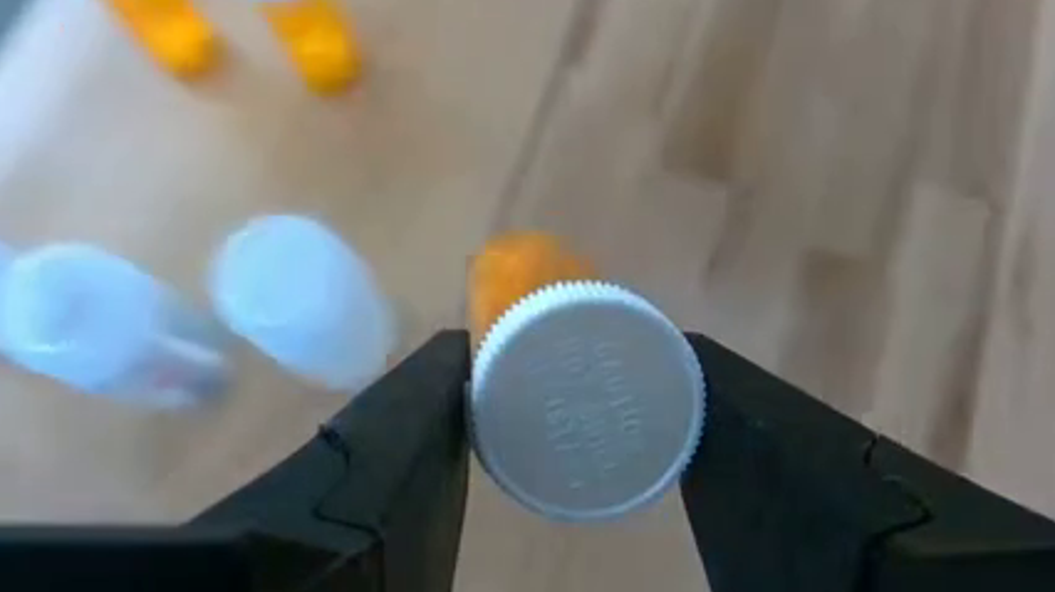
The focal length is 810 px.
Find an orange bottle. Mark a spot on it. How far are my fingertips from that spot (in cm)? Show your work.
Where the fingertips would meet: at (584, 372), depth ≈ 11.0 cm
Orange bottle: at (565, 387), depth ≈ 8.9 cm
Forward = object depth - fingertip depth = 8.9 - 11.0 = -2.1 cm
Right of the fingertips ≈ -0.4 cm
Down from the fingertips ≈ -0.2 cm
Total distance = √(forward² + right² + down²) = √((-2.1)² + (-0.4)² + (-0.2)²) = 2.1 cm
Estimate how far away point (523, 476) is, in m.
0.090
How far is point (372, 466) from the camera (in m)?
0.068
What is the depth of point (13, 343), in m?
0.186
